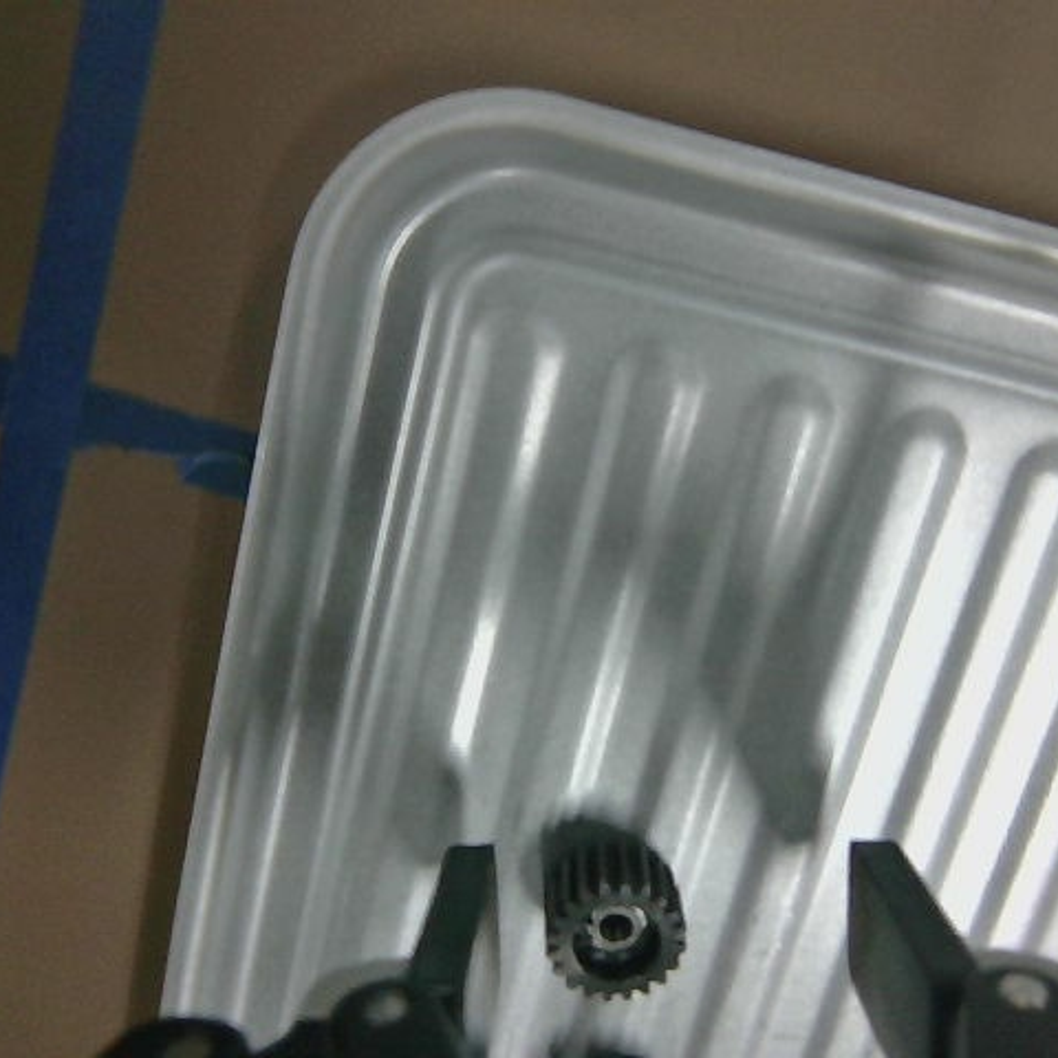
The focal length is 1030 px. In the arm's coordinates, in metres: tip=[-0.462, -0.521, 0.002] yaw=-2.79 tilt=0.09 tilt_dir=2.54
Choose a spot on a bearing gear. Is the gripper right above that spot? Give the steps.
Bearing gear: at (596, 929)
Going straight down, the gripper lands at: (670, 898)
Error right in the image ≈ -0.012 m
Error up in the image ≈ -0.002 m
Image right, in the arm's axes = (cos(yaw), sin(yaw)) = (cos(-2.79), sin(-2.79)) = (-0.939, -0.344)
Image up, in the arm's axes = (-sin(yaw), cos(yaw)) = (0.344, -0.939)
Move = error right × image right + error up × image up = -0.012 × (-0.939, -0.344) + (-0.002) × (0.344, -0.939) = (0.011, 0.006) m
Goal = tip + move = (-0.462, -0.521) + (0.011, 0.006) = (-0.451, -0.515) m
Distance to move = √(0.011² + 0.006²) = 0.013 m
Lined up (within 0.02 m)? 0.013 < 0.02, so yes
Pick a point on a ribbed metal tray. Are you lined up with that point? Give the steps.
Ribbed metal tray: at (990, 574)
Going straight down, the gripper lands at: (670, 898)
Error right in the image ≈ 0.049 m
Error up in the image ≈ 0.050 m
Image right, in the arm's axes = (cos(yaw), sin(yaw)) = (cos(-2.79), sin(-2.79)) = (-0.939, -0.344)
Image up, in the arm's axes = (-sin(yaw), cos(yaw)) = (0.344, -0.939)
Move = error right × image right + error up × image up = 0.049 × (-0.939, -0.344) + 0.050 × (0.344, -0.939) = (-0.029, -0.064) m
Goal = tip + move = (-0.462, -0.521) + (-0.029, -0.064) = (-0.491, -0.585) m
Distance to move = √((-0.029)² + (-0.064)²) = 0.070 m
Lined up (within 0.02 m)? 0.070 ≥ 0.02, so no
